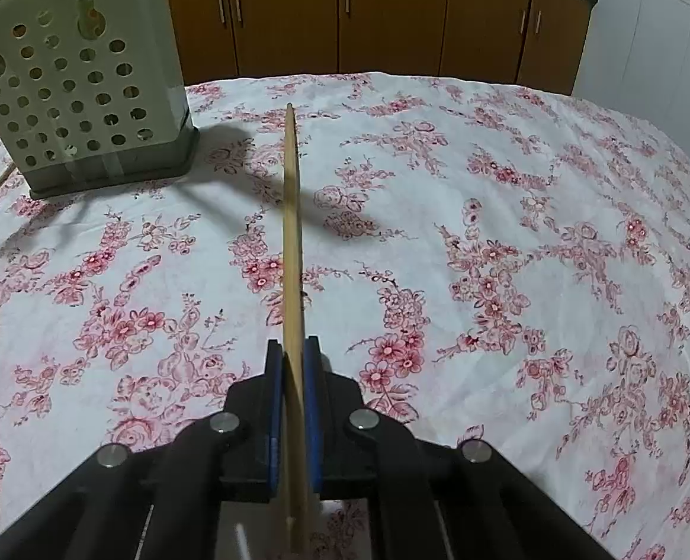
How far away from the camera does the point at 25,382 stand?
0.359 feet

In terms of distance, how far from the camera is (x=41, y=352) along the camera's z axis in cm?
11.9

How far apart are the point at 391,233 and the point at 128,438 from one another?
14.7 cm

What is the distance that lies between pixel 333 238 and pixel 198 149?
0.12 m

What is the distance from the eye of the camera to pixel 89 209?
178 mm

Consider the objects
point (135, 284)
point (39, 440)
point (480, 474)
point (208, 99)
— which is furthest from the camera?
point (208, 99)

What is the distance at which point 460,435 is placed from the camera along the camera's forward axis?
117 millimetres

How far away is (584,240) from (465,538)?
0.19 m

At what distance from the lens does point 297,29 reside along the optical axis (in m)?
1.07

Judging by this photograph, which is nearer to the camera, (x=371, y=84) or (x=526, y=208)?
(x=526, y=208)

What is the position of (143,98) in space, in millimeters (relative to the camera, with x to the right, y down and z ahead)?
(-106, -98, 156)

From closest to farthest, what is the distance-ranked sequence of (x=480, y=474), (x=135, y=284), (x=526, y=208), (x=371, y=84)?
1. (x=480, y=474)
2. (x=135, y=284)
3. (x=526, y=208)
4. (x=371, y=84)

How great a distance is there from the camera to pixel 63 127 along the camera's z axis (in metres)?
0.15

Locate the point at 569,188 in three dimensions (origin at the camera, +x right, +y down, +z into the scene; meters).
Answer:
(0.162, -0.061, 0.218)

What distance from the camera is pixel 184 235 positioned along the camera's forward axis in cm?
16.9

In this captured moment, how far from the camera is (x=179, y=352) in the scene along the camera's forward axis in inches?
5.11

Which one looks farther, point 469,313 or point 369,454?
point 469,313

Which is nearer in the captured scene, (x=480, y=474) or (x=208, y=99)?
(x=480, y=474)

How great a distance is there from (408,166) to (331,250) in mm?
87

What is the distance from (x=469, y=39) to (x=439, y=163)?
4.468 ft

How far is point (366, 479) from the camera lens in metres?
0.06

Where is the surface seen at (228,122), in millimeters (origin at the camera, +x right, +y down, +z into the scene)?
(-83, -115, 238)

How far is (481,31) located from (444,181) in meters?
1.40
